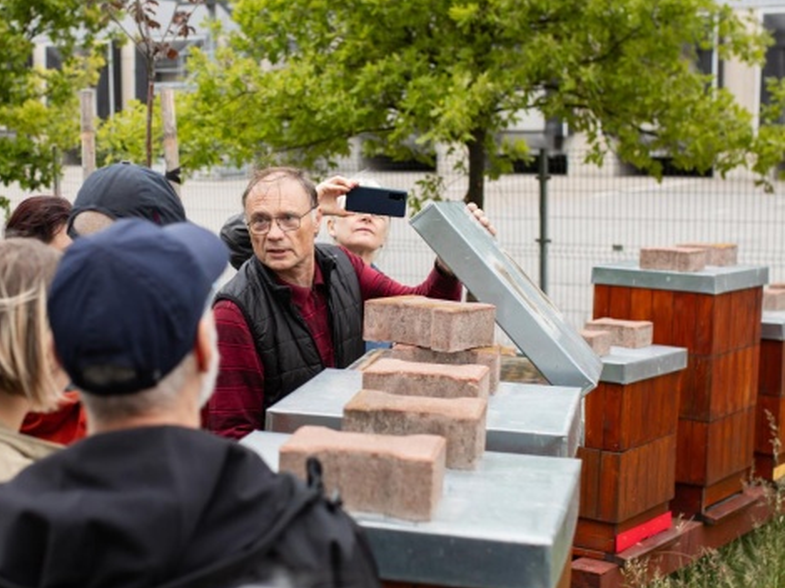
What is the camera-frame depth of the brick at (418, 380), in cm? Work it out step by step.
Edges: (362, 373), (490, 383)
True size across the line of sight ≈ 30.2 cm
Apparent size = √((490 - 362)² + (383 - 373)²) = 128 px
Focal length ≈ 1290 px
Distance = focal length × true size / apparent size = 1290 × 30.2 / 128 = 304.4 cm
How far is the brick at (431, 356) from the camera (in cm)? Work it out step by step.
Edges: (391, 346), (498, 385)
True size across the line of sight ≈ 31.0 cm
Apparent size = √((498 - 391)² + (385 - 346)²) = 114 px
Distance = focal length × true size / apparent size = 1290 × 31.0 / 114 = 350.8 cm
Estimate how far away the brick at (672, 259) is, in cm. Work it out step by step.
Edges: (639, 259), (706, 259)
True size across the line of sight ≈ 31.8 cm
Apparent size = 706 - 639 = 67 px
Distance = focal length × true size / apparent size = 1290 × 31.8 / 67 = 612.3 cm
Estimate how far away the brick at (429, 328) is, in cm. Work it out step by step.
Edges: (363, 317), (494, 331)
True size across the line of sight ≈ 35.5 cm
Apparent size = √((494 - 363)² + (331 - 317)²) = 132 px
Distance = focal length × true size / apparent size = 1290 × 35.5 / 132 = 346.9 cm
